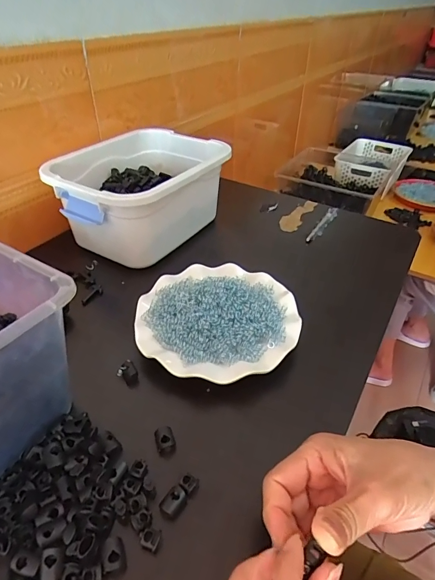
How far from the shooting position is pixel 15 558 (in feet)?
0.836

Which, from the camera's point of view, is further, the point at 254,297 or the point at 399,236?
the point at 399,236

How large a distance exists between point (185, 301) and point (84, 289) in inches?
6.01

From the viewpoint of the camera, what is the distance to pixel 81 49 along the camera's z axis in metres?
0.514

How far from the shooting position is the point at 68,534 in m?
0.263

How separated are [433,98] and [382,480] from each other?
2.310m

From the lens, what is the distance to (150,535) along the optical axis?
0.269 meters

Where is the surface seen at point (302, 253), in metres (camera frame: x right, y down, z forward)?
(0.141, -0.060, 0.609)

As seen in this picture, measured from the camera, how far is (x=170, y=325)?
0.407 metres

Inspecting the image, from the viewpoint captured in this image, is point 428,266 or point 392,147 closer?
point 428,266

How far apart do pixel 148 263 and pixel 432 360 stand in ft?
3.930

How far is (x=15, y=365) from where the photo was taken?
265 mm

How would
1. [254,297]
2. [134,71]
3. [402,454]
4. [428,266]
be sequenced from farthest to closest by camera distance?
[428,266] → [134,71] → [254,297] → [402,454]

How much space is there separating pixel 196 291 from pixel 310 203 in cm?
34.1

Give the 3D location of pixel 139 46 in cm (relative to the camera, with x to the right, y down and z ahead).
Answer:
(-12.7, -39.4, 59.7)

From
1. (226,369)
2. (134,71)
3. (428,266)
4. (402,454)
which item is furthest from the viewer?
(428,266)

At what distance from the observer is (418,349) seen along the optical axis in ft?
4.293

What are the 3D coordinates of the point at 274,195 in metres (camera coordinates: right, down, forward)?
(0.108, -0.180, 0.702)

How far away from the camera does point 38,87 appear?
483 mm

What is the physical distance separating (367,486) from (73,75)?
0.594 metres

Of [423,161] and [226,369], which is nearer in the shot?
[226,369]

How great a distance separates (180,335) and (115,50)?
47.3 centimetres

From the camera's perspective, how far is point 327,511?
220 millimetres
